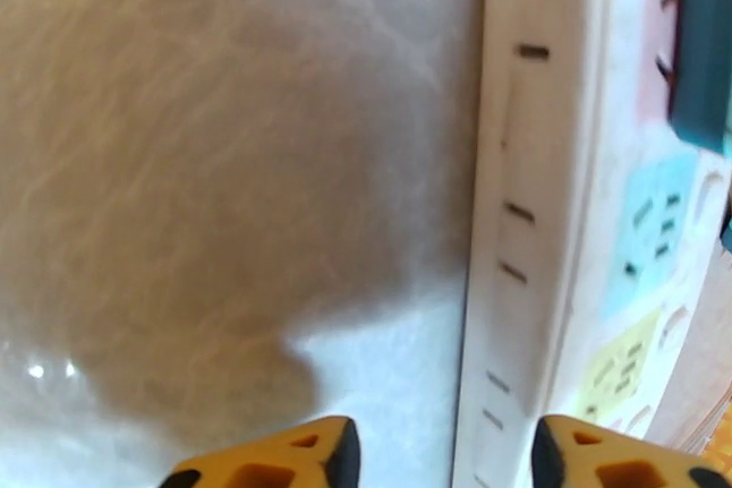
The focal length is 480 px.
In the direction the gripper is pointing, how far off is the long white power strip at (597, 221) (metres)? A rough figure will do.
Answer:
Estimated 0.01 m.
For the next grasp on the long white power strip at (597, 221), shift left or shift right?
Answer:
I'm going with right.
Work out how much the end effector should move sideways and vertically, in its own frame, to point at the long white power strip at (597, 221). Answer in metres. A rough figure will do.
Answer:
You'd move 0.03 m right and 0.04 m up.
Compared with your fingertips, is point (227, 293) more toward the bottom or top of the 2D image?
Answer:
Point (227, 293) is nearer the top of the 2D image than the fingertips.
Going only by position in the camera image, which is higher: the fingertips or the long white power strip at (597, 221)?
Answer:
The long white power strip at (597, 221) is higher in the camera image.
